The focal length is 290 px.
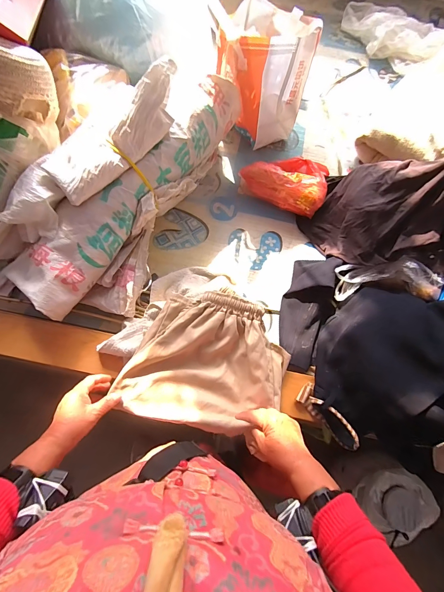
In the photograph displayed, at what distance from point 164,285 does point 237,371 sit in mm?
274

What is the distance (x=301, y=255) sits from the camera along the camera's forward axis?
78.5cm

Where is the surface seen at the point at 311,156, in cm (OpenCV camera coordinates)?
(28.4, -44.1, 92.7)

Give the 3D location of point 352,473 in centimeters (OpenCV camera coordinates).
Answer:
(43.7, 59.8, 98.1)

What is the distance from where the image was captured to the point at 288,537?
0.275 metres

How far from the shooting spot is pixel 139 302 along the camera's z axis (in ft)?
2.258

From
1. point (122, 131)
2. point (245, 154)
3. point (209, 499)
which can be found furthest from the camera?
point (245, 154)

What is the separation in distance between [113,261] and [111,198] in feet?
0.469

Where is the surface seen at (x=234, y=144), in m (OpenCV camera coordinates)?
(0.039, -0.473, 0.914)

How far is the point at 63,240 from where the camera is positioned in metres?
0.593

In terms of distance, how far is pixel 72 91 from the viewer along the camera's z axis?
741 millimetres

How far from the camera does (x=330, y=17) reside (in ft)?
3.893

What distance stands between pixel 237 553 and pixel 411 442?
20.66 inches

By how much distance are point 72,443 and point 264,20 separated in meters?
1.080

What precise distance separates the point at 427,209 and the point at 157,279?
2.079ft

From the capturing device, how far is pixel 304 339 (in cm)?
67.9

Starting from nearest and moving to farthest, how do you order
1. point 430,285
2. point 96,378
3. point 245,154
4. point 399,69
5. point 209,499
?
point 209,499, point 96,378, point 430,285, point 245,154, point 399,69

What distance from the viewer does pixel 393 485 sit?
2.963ft

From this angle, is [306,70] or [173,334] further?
[306,70]

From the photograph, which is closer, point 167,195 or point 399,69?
point 167,195

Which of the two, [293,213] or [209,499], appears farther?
[293,213]

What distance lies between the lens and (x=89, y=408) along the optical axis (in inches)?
19.03

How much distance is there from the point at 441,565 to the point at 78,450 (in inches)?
57.33
